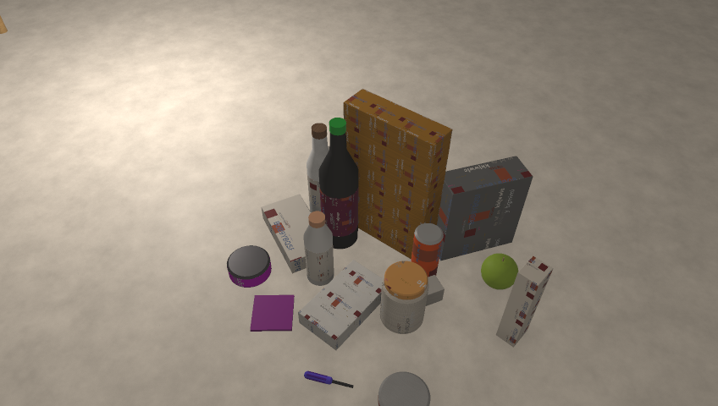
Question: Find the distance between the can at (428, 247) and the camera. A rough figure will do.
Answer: about 1.00 m

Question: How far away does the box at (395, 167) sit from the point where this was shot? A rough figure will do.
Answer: about 1.00 m

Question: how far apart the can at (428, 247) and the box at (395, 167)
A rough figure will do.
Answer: about 0.16 m

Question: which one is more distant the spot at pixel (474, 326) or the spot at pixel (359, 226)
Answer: the spot at pixel (359, 226)

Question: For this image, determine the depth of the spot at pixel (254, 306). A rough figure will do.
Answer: about 1.05 m

